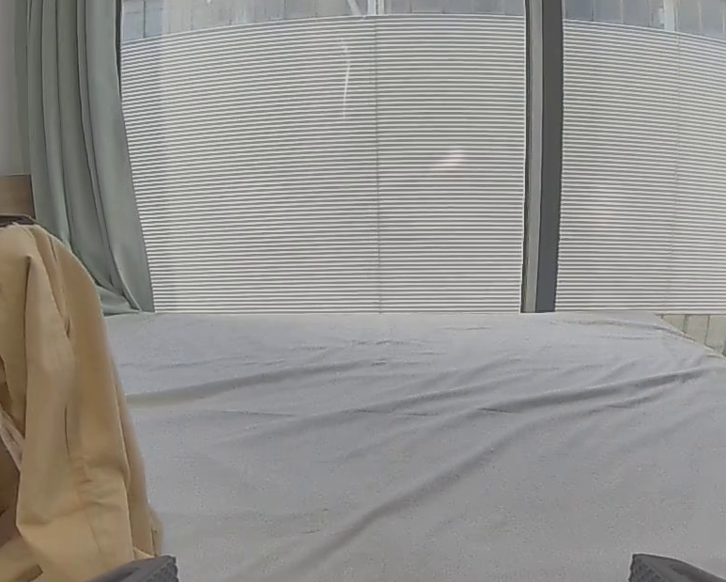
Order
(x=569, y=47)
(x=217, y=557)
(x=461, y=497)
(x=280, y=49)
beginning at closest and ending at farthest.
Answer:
(x=217, y=557), (x=461, y=497), (x=569, y=47), (x=280, y=49)

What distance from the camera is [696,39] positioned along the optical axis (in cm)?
126.8

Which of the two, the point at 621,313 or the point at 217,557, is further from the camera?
the point at 621,313

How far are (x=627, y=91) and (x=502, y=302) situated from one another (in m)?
0.80

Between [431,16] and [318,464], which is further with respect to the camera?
[431,16]

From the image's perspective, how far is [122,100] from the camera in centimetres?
156.1

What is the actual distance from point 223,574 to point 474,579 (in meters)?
0.26

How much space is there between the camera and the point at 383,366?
41.16 inches

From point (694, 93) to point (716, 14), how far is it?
0.991 feet

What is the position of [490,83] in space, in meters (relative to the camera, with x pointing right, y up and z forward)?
(0.404, 0.675, 1.476)

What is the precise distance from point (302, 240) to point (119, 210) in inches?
23.84

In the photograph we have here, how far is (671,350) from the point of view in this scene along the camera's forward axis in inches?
41.53

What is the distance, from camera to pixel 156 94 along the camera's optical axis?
1.56 m

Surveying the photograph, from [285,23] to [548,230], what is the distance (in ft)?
3.54

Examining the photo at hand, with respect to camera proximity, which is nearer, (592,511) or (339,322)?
(592,511)

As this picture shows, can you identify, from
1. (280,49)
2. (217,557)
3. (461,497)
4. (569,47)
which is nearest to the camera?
(217,557)

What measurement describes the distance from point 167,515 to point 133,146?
1414mm

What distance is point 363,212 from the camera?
1.58 m

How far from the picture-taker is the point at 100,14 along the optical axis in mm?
1323

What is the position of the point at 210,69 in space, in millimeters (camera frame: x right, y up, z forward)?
(-515, 741, 1530)

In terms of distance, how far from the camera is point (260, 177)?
1588 mm

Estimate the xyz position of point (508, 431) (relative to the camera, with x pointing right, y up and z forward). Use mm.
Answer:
(231, -222, 733)

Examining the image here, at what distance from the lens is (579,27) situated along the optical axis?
1.31 m
